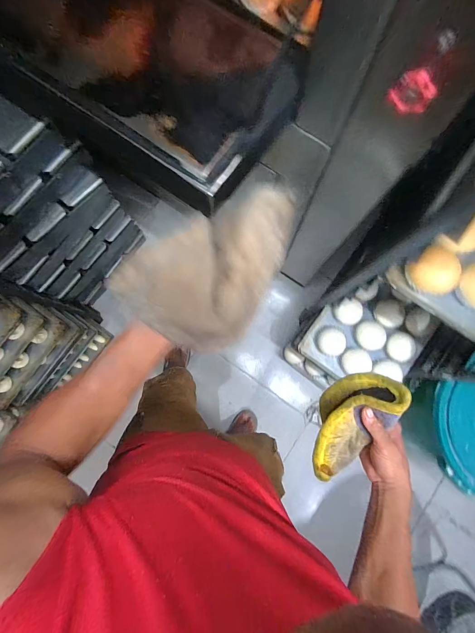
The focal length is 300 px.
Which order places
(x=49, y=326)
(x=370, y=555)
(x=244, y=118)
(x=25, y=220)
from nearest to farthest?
(x=370, y=555) < (x=244, y=118) < (x=25, y=220) < (x=49, y=326)

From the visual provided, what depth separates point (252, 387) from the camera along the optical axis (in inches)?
51.52

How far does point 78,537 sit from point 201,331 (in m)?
0.216

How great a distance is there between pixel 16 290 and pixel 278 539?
38.88 inches

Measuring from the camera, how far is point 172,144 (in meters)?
0.449

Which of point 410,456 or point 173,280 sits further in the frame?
point 410,456

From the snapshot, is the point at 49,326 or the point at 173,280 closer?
the point at 173,280

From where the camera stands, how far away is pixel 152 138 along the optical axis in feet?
1.453

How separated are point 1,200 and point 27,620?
2.839 feet

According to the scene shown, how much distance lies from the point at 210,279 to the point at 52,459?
25.6 cm

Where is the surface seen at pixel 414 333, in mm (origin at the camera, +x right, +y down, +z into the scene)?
(555, 53, 932)

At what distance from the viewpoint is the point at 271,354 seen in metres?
1.335

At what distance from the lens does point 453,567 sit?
3.559ft

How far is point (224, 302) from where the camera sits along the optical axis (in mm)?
340

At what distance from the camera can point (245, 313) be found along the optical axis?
1.163 ft

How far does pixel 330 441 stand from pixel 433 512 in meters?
1.142

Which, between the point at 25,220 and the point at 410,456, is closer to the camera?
the point at 25,220

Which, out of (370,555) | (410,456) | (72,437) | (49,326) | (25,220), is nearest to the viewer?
(72,437)

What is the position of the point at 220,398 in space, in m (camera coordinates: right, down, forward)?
(-0.075, 0.359, 1.301)

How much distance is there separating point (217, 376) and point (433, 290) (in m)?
0.922

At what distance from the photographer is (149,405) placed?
714 millimetres

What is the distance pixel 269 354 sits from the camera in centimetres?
133.4

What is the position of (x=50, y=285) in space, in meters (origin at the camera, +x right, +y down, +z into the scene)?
(-0.642, -0.106, 1.016)
